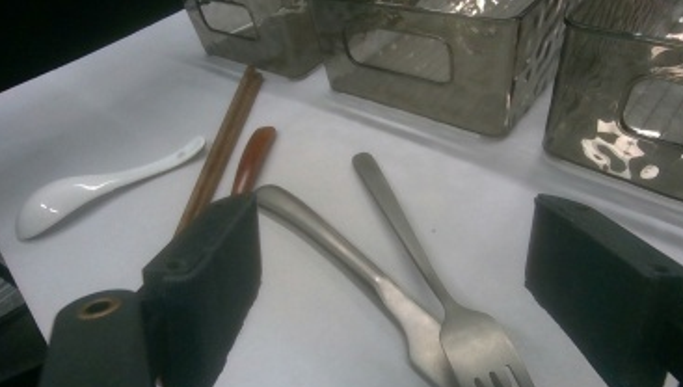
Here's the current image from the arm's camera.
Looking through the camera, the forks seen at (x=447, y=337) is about 14.7 centimeters away.
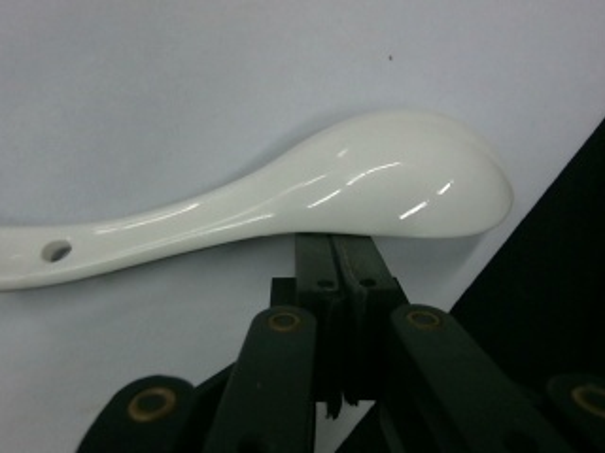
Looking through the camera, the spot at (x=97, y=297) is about 10.3 centimeters away.
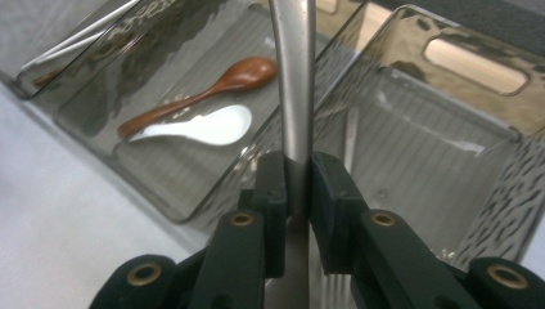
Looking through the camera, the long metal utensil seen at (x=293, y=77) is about 8.4 centimeters away.
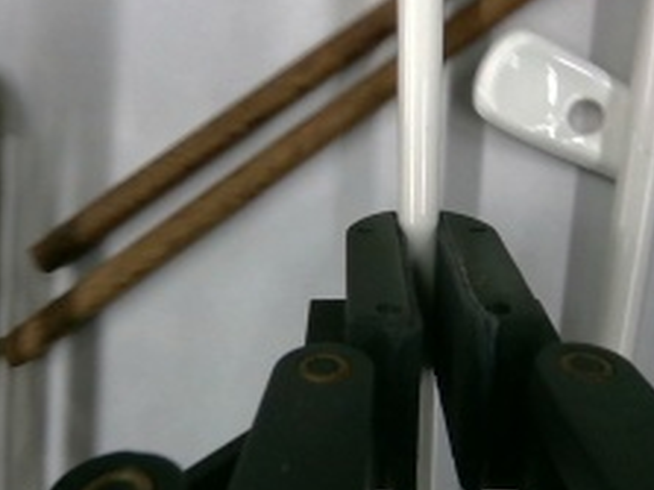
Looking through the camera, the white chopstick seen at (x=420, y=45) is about 8.8 centimeters away.
